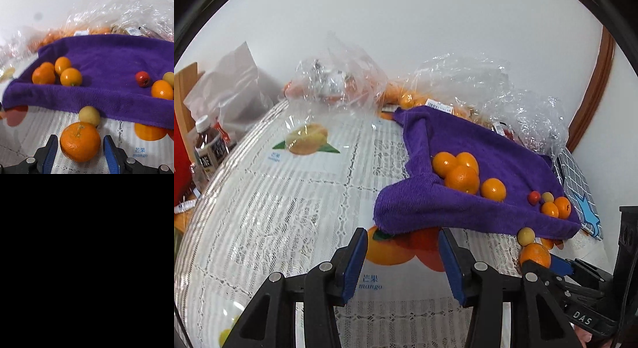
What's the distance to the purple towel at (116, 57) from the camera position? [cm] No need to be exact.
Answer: Roughly 24 centimetres from the viewpoint.
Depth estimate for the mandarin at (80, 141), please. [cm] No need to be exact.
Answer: About 9 centimetres from the camera.
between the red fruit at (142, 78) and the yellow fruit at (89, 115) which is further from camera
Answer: The farther one is the red fruit.
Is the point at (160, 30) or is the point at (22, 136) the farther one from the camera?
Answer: The point at (160, 30), by depth.
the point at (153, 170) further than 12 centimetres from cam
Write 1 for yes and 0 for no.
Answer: 0
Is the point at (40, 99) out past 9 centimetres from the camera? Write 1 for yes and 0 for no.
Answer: 1
